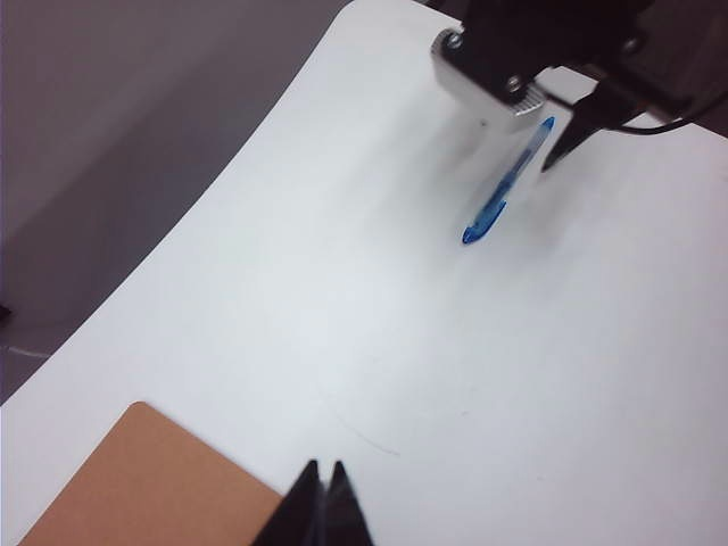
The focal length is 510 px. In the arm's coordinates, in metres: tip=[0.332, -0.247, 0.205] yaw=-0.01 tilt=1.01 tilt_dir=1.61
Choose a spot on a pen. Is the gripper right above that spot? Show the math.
Pen: pixel (489, 213)
Where the gripper would land: (387, 537)
Offset right in the picture ≈ 0.082 m
Offset up in the picture ≈ 0.231 m
Picture right, in the arm's axes = (cos(yaw), sin(yaw)) = (cos(-0.01), sin(-0.01)) = (1.000, -0.010)
Picture up, in the arm's axes = (-sin(yaw), cos(yaw)) = (0.010, 1.000)
Move = offset right × picture right + offset up × picture up = 0.082 × (1.000, -0.010) + 0.231 × (0.010, 1.000) = (0.084, 0.230) m
Target = tip + move = (0.332, -0.247) + (0.084, 0.230) = (0.416, -0.017) m
Length of the move = √(0.084² + 0.230²) = 0.245 m
Lined up (within 0.02 m)? 0.245 ≥ 0.02, so no
